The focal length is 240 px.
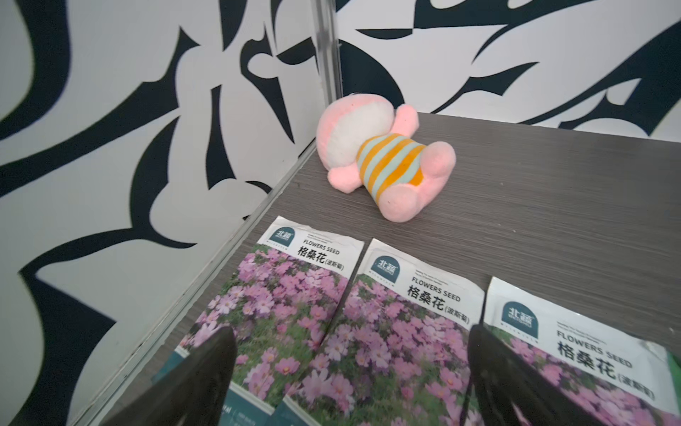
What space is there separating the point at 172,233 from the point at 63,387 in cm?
14.2

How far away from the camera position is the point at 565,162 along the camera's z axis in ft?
1.081

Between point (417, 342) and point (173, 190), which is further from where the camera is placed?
point (173, 190)

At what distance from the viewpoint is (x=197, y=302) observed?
0.737 feet

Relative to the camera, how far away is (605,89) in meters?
0.357

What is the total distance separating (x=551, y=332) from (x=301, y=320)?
19.9 cm

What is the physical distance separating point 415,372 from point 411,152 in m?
0.186

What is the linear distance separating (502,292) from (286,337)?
0.616ft

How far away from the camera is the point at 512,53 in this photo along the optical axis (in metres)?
0.372

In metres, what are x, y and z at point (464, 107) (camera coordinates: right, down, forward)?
(0.218, -0.169, 0.441)

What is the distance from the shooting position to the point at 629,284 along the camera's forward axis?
0.680ft

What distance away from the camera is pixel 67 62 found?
17.5 cm

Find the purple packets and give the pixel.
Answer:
(402, 325)

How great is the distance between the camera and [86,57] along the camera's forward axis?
184mm

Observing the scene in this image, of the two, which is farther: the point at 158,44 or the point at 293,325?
the point at 158,44

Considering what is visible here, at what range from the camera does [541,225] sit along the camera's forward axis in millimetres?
257

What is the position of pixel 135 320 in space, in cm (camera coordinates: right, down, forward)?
(-22.2, 11.3, 25.0)

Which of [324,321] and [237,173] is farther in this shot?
[237,173]
